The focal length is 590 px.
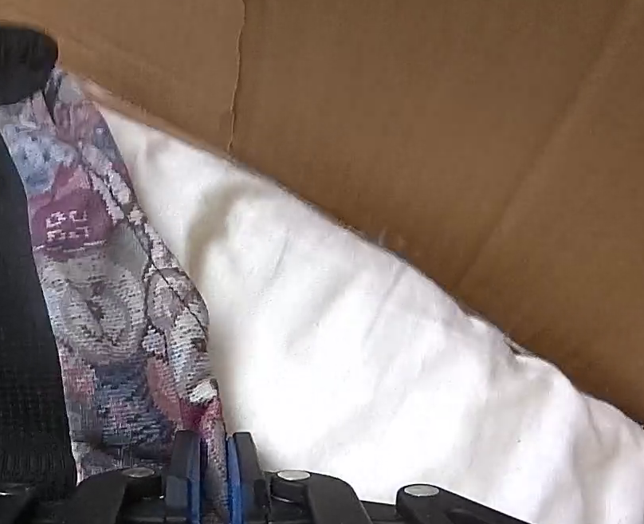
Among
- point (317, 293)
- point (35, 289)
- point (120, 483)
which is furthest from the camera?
point (317, 293)

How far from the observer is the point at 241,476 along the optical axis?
10.0cm

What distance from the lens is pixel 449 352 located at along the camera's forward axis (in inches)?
7.38

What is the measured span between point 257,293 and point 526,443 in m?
0.10

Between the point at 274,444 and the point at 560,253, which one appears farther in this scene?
the point at 560,253

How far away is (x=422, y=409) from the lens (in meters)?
0.17

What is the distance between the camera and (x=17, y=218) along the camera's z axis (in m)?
0.16

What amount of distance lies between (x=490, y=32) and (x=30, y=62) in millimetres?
161

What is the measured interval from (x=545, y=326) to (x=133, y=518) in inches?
7.06

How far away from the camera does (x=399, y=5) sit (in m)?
0.17

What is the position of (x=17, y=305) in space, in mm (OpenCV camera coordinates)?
(-80, 11, 142)

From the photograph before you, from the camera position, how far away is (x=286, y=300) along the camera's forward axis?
0.19 metres

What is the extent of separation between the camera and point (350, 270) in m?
0.20

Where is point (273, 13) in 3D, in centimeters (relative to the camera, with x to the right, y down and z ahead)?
(-1.4, -8.7, 19.4)

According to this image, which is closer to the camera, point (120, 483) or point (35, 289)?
point (120, 483)

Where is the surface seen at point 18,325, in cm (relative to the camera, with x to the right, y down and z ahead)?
(-7.8, 1.6, 13.9)

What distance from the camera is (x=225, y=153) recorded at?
0.25m

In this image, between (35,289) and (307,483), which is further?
(35,289)

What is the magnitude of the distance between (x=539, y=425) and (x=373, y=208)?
10.2 centimetres

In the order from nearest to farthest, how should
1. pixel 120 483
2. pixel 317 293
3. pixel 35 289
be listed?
pixel 120 483, pixel 35 289, pixel 317 293

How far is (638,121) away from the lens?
0.15m

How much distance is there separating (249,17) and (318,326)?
11.2 centimetres

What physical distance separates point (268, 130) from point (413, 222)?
67 mm
